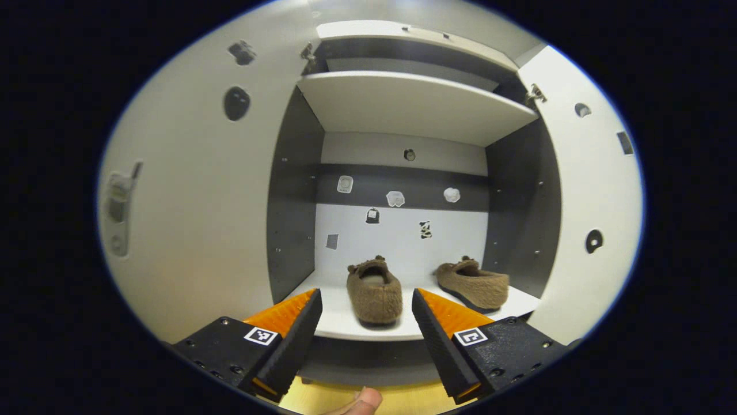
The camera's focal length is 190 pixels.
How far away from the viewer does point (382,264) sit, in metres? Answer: 0.321 metres
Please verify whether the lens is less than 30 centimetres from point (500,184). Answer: nope
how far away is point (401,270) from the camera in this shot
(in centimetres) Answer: 46.8 centimetres
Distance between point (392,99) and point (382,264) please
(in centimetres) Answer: 36.9 centimetres
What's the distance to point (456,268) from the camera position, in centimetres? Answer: 32.8 centimetres
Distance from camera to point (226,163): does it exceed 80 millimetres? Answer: yep
